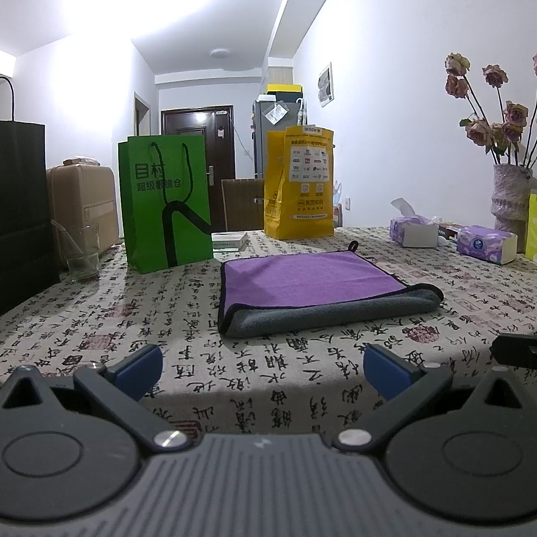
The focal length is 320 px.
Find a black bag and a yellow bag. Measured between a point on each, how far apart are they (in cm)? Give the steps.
Black bag: pixel (6, 175), depth ≈ 38.1 cm
Yellow bag: pixel (299, 172), depth ≈ 79.3 cm
Offset across the image ≈ 53.6 cm
Depth offset = 79.3 − 38.1 = 41.2 cm
Straight-line distance = √(offset across the image² + depth offset²) = √(53.6² + 41.2²) = 67.6 cm
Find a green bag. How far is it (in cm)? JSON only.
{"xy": [163, 179], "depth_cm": 57.8}
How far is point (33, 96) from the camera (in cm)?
230.9
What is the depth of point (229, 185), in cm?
153.3
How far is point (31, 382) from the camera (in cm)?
7.0
